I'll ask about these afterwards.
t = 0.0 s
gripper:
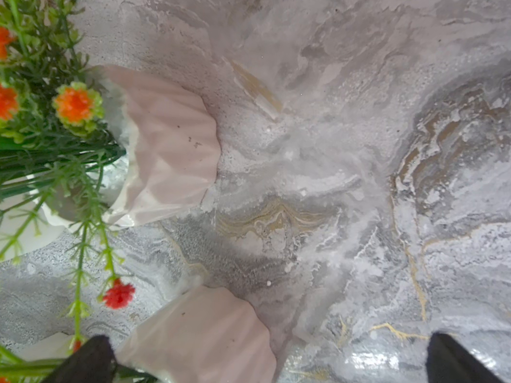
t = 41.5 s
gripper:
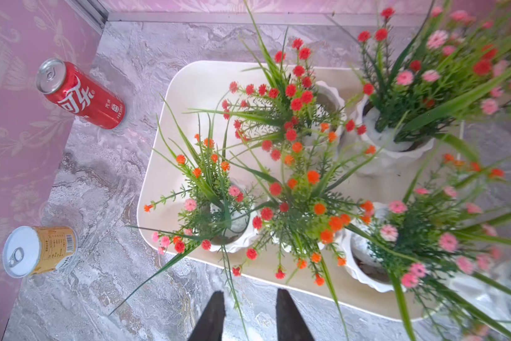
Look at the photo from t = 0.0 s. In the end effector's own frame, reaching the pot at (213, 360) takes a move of 0.028 meters left, 0.073 meters down and 0.049 meters forward.
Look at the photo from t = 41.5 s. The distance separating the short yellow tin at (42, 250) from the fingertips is 0.403 meters.
